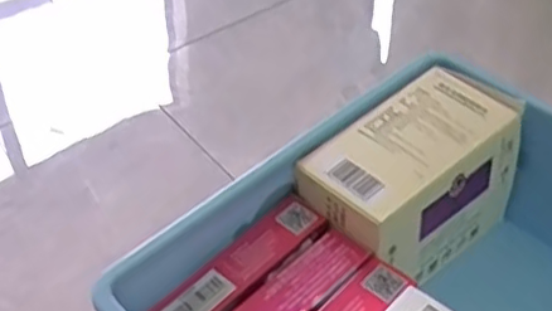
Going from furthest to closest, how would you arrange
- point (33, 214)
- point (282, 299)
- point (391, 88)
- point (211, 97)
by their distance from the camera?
point (211, 97), point (33, 214), point (391, 88), point (282, 299)

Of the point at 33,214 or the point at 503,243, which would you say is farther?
the point at 33,214

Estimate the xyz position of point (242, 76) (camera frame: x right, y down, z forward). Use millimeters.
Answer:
(-59, -141, 1306)

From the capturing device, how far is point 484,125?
18.84 inches

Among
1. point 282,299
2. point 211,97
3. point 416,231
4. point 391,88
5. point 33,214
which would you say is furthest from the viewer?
point 211,97

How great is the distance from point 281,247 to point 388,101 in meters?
0.128

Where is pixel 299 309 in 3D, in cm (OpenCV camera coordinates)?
(1.3, 8.5, 41.4)

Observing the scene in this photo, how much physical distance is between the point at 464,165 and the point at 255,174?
131mm

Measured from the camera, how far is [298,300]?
418mm

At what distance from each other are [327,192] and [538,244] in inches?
7.68

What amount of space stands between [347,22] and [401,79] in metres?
0.889

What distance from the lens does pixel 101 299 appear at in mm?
376

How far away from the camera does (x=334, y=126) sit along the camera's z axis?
477mm

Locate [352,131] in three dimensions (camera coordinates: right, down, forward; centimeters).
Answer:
(4.9, -1.5, 47.8)

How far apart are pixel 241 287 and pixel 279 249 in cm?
3.6

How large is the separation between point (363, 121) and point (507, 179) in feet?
0.376

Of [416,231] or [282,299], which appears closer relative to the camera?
[282,299]

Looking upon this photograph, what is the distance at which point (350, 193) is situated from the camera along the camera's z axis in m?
0.442

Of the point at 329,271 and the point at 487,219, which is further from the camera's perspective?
the point at 487,219

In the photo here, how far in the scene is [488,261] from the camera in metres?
0.530

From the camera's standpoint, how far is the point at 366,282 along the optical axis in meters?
0.425

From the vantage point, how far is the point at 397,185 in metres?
0.441

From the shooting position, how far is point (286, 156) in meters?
0.463
